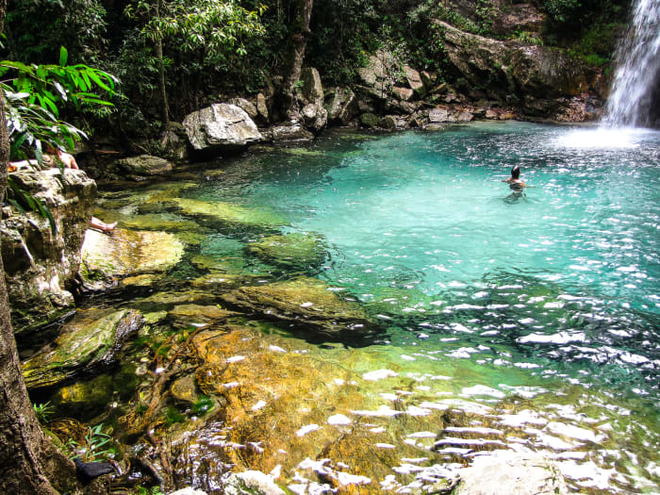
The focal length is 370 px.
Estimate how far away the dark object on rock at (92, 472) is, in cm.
208.4
